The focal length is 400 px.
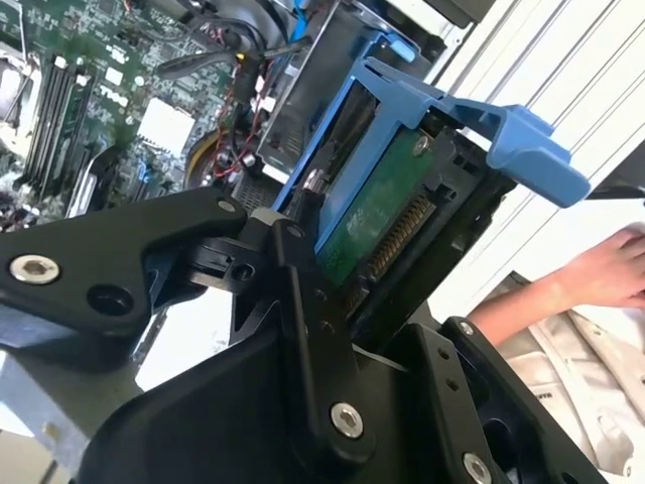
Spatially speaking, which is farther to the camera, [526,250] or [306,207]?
[526,250]

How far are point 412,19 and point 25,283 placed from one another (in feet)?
0.757

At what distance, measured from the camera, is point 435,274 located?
105 mm

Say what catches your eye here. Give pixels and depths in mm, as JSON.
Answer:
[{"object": "blue carrier handle", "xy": [504, 125], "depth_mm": 86}]

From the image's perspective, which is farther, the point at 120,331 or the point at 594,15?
the point at 594,15

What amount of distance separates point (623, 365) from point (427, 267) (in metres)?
0.766

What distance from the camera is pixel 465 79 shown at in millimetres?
394

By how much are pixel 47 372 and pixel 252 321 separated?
0.047m

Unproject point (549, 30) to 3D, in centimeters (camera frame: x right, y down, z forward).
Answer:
(21.5, -19.7, 37.1)

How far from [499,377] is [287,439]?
2.50 inches

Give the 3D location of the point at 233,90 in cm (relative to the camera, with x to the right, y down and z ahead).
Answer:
(-8.1, -13.9, 36.9)

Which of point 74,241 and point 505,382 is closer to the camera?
point 74,241

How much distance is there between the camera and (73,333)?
6.1 centimetres

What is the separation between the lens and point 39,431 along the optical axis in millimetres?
63

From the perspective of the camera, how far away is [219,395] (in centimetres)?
6.6

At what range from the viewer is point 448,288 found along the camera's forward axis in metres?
0.526

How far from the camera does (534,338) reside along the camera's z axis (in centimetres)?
65.7

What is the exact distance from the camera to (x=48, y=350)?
0.063 m
